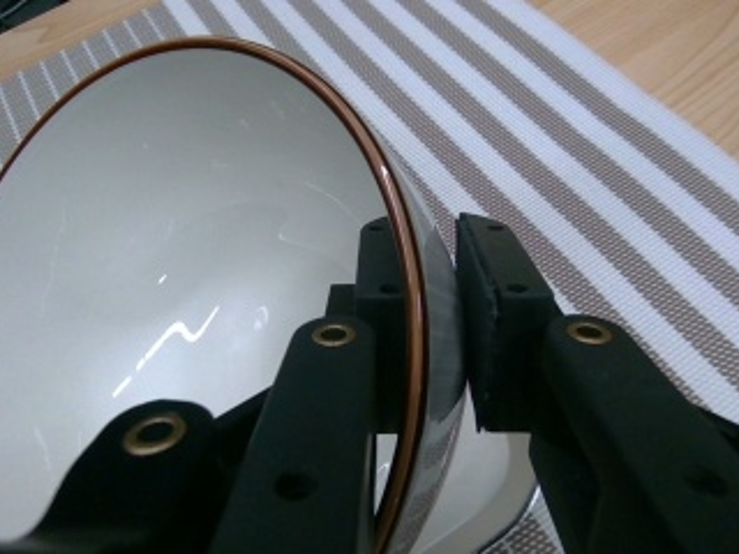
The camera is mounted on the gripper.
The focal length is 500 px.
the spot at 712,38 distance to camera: 22.3 cm
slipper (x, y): Not in frame
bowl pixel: 167,266
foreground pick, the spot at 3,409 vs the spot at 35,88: The spot at 3,409
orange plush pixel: Not in view
